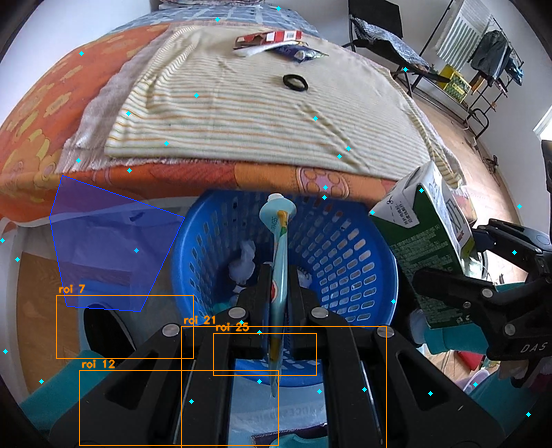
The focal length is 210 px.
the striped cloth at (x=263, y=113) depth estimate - 8in
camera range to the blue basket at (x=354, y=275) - 11in
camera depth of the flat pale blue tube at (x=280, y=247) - 4in
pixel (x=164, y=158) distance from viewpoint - 6in
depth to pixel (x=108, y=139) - 6in
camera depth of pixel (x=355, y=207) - 11in
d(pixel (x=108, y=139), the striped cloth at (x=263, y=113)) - 6in
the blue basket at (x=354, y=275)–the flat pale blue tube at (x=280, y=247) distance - 9in
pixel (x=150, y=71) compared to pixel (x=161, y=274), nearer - pixel (x=150, y=71)
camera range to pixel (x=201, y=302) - 9in
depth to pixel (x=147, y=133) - 6in
